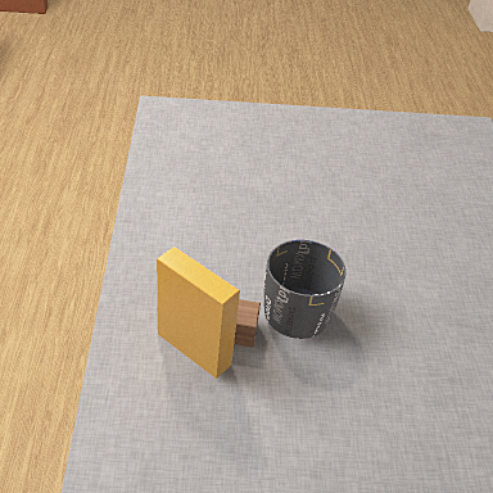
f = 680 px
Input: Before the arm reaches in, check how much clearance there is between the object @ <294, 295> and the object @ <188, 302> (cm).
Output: 6.4 cm.
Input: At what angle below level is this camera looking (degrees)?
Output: 44°.
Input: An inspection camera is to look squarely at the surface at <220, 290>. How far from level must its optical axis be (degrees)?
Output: 90°.
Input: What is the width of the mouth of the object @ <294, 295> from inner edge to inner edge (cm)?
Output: 8.0 cm.
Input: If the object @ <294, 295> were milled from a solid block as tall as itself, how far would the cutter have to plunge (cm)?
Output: 7.1 cm.
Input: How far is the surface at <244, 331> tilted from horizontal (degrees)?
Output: 89°.
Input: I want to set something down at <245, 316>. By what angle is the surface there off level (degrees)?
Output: 0°.
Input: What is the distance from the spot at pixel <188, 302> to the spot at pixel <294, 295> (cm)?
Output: 11.2 cm.
